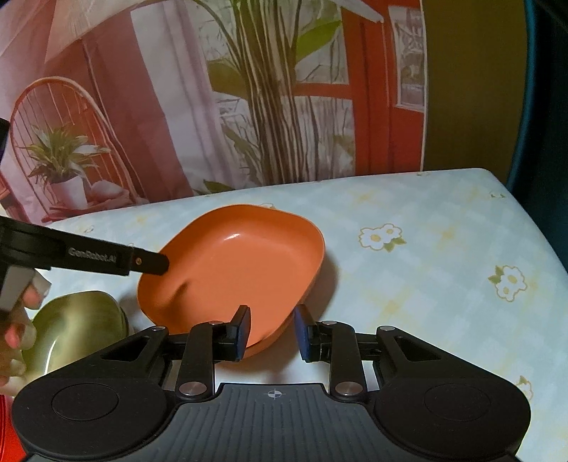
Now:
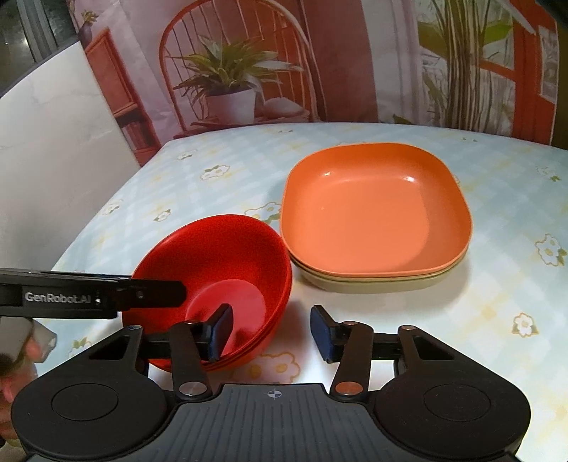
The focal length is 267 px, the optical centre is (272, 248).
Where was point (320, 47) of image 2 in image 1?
[118, 122]
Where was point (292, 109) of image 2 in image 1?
[114, 190]
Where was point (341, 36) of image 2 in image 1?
[132, 106]
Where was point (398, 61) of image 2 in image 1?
[193, 119]
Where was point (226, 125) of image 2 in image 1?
[71, 210]
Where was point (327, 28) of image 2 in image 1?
[119, 100]
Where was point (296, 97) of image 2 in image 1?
[114, 178]
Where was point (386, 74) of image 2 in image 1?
[184, 137]
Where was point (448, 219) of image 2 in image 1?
hidden
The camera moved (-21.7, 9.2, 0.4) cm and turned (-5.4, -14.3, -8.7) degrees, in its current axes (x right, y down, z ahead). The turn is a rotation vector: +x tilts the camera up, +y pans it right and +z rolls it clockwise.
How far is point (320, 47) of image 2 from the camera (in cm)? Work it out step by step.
Match in image 1: (118, 122)
Lens distortion: too large to triangulate
Depth by eye ≈ 37.9 cm
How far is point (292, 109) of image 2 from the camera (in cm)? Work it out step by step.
Match in image 1: (114, 190)
Lens distortion: too large to triangulate
Depth by eye ≈ 51.0 cm
